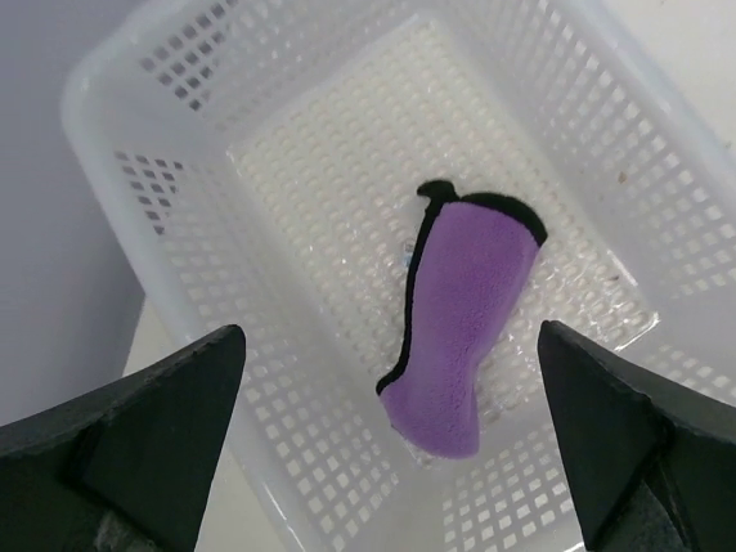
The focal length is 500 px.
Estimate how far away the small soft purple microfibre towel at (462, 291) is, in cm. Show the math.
Physical size ≈ 14.3 cm
Opposite edges: (424, 449), (487, 193)
Size in the image = √((487 - 424)² + (449 - 193)²) = 264 px
Distance from the camera = focal length · physical size / size in the image = 500 · 14.3 / 264 = 27.1 cm
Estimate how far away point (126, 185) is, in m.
0.27
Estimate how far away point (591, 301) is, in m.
0.32
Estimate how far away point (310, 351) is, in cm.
31.6
